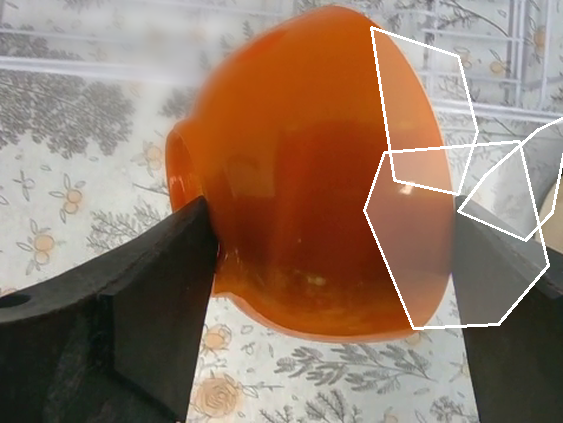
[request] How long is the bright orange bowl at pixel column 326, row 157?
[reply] Somewhere around 9.1 centimeters.
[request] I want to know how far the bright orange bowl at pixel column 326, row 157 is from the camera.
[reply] Depth: 12.6 centimeters.
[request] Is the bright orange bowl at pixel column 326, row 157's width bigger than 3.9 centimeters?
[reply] yes
